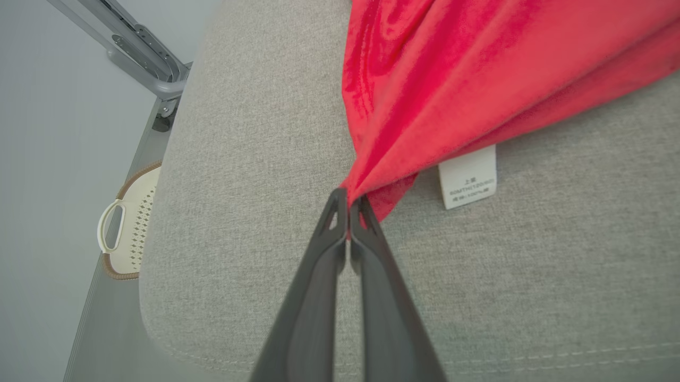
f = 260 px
What is the distance between the camera and the pale perforated basket near x=130, y=223, in inches?
21.8

How much extra distance from the camera does the point at x=183, y=182 have compared with the care label near x=469, y=178, in inches?
3.4

What depth does the camera see the point at x=60, y=104 at, in inches?
21.8

